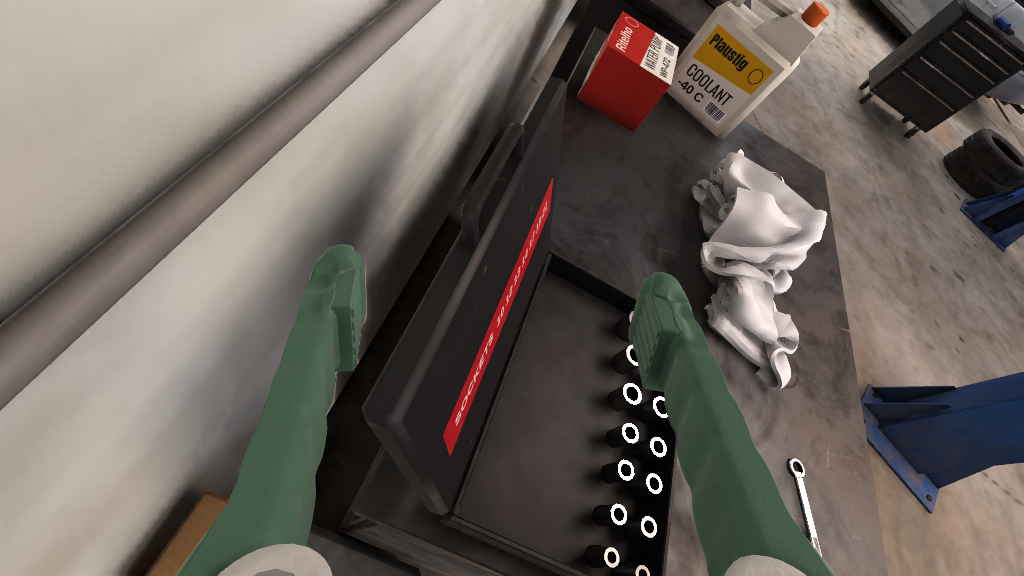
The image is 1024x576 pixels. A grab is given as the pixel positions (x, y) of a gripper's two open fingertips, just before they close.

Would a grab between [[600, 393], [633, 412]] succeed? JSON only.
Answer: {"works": true}

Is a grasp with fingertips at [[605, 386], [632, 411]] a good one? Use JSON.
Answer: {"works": true}

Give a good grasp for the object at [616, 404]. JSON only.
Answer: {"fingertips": [[609, 383], [626, 417]]}

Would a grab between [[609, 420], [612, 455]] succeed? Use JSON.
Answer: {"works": true}

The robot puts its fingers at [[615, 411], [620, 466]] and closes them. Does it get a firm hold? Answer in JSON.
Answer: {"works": false, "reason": "blocked"}

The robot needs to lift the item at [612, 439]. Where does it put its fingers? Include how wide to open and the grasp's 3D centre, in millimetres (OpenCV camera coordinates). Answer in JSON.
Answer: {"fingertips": [[609, 420], [622, 455]], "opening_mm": 44, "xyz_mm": [130, 188, 551]}

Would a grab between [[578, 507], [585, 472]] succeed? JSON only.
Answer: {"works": false, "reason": "misses"}

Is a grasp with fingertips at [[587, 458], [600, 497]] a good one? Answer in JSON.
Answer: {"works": false, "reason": "slips"}

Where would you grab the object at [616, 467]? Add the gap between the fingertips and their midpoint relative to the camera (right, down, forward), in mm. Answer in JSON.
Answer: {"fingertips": [[605, 455], [616, 493]], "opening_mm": 43, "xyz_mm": [118, 222, 526]}

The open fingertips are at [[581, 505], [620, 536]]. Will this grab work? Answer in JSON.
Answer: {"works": true}

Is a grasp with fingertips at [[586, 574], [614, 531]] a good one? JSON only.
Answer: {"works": false, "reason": "finger_hits_object"}

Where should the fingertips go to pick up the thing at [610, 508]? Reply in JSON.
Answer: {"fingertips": [[599, 495], [606, 536]]}

